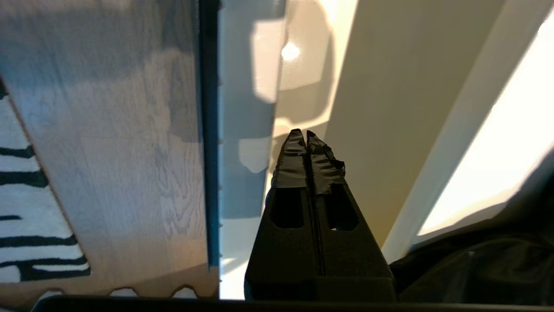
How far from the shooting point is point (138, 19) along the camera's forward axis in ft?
1.42

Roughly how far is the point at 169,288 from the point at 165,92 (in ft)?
2.02

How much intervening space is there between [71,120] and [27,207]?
9.77 inches

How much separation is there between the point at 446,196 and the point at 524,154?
1.43 inches

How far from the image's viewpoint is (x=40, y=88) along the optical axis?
1.528ft

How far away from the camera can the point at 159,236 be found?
705 mm

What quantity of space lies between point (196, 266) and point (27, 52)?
2.028 ft

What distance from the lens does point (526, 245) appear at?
0.13 meters

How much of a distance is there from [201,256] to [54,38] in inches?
23.09

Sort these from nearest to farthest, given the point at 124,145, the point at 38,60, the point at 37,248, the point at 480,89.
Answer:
the point at 480,89, the point at 38,60, the point at 124,145, the point at 37,248

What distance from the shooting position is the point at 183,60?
47.8 cm

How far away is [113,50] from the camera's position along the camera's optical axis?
45.3 cm

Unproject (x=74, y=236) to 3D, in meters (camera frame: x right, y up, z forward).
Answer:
(-0.481, -0.188, 0.659)

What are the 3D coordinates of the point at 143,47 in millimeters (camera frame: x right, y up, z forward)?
(-220, 181, 457)

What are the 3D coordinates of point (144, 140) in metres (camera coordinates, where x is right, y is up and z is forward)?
(-0.263, 0.034, 0.553)

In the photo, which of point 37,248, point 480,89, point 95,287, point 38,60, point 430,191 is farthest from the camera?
point 95,287

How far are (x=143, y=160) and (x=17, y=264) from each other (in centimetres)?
44.5

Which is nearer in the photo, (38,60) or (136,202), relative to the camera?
(38,60)

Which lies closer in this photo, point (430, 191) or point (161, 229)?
point (430, 191)

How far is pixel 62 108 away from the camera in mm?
490

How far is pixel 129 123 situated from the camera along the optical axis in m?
0.53

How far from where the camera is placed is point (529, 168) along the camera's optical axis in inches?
5.03

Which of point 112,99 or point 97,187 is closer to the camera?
point 112,99
